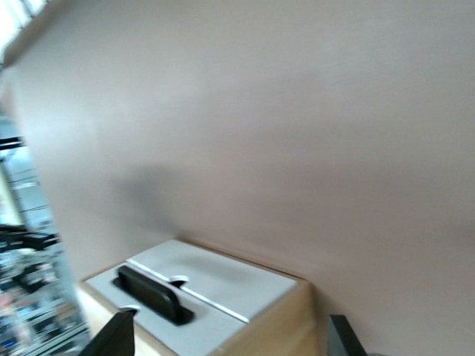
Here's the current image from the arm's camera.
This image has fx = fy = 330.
How far is the handle in front of your fingers, counting only the direction they point in mm?
Answer:
266 mm.
Where does the handle sit laterally compared with the fingertips in mm?
Answer:
Left 125 mm.
